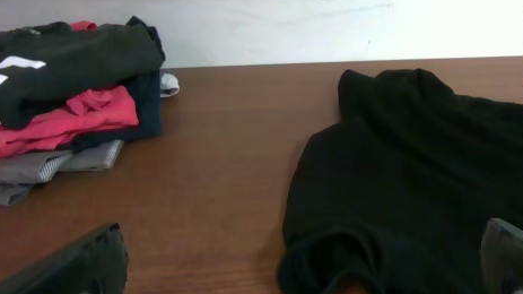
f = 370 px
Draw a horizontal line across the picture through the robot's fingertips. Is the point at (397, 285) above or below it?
below
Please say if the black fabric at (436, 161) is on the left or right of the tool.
right
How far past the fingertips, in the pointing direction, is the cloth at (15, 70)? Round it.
approx. 25 cm
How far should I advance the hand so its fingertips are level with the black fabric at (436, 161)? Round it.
approx. 25 cm
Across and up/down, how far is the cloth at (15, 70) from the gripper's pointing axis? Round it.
left 27 cm and down 4 cm
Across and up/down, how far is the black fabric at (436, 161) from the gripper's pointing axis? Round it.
right 13 cm and down 14 cm
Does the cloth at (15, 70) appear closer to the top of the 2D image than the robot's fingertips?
yes
